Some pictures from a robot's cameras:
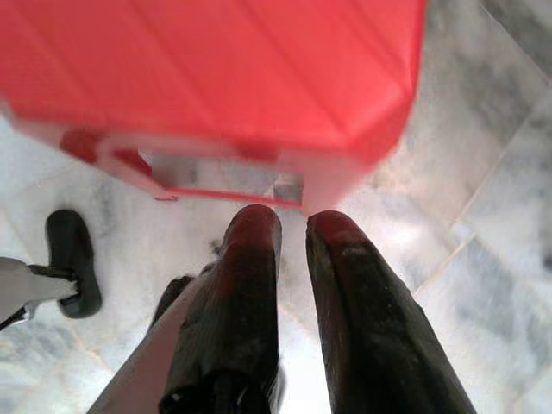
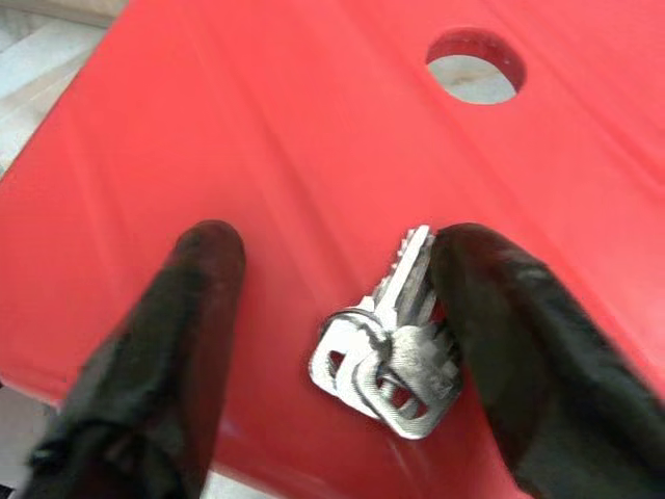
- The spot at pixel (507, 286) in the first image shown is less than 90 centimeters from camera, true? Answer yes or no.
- yes
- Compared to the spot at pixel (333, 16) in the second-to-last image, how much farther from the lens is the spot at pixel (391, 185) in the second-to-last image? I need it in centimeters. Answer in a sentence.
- The gap is 41.8 centimeters.
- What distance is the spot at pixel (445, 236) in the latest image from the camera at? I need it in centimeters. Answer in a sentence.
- It's roughly 9.5 centimeters from the lens.
